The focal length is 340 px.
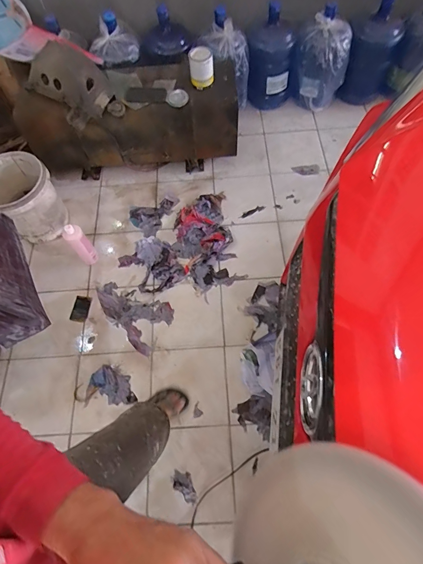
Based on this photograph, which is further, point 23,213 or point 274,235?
point 274,235

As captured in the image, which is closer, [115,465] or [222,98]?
[115,465]

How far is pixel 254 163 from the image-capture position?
5.680 ft

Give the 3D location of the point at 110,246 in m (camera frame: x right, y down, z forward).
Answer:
(-0.500, -0.174, 1.663)

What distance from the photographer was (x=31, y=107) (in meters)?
1.417

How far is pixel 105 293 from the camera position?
1.473 meters

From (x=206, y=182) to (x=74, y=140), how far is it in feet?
2.123

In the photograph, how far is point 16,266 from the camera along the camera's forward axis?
1062 millimetres

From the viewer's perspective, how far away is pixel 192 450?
3.957ft

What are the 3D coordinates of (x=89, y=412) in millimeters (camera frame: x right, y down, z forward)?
(-457, 490, 1257)

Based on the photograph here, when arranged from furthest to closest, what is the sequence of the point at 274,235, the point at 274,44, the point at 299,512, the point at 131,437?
1. the point at 274,44
2. the point at 274,235
3. the point at 131,437
4. the point at 299,512

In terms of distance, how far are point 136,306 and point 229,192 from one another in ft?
2.420

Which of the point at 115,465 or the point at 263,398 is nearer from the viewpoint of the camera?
the point at 115,465

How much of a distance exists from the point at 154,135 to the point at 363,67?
3.829 ft

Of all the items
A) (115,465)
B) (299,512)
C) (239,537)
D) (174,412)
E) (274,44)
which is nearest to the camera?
(299,512)

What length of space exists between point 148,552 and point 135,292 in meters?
1.261

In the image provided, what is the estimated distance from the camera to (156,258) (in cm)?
151.2

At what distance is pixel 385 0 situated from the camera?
1576mm

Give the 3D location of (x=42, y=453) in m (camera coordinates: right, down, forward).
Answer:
(-0.165, 0.167, 0.328)

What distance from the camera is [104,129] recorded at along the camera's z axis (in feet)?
4.853

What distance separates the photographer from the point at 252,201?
5.424 feet

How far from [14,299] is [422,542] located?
111.0cm

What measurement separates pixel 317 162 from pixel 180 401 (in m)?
1.364
